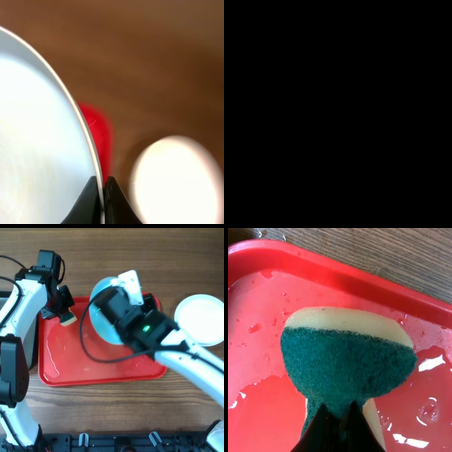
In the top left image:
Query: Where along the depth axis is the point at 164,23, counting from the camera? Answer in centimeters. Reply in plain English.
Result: The point at 164,23 is at a depth of 48.7 centimeters.
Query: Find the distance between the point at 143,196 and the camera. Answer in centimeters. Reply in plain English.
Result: The estimated depth of the point at 143,196 from the camera is 32.5 centimeters.
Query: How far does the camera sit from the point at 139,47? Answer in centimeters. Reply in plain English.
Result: Measured from the camera, the point at 139,47 is 43.2 centimeters away.
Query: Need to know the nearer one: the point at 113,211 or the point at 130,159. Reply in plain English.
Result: Looking at the point at 113,211 and the point at 130,159, the camera sits closer to the point at 113,211.
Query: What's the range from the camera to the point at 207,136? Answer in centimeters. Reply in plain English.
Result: The camera depth at the point at 207,136 is 43.1 centimeters.
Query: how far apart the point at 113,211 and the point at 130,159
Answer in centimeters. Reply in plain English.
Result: The direct distance between the point at 113,211 and the point at 130,159 works out to 28.8 centimeters.
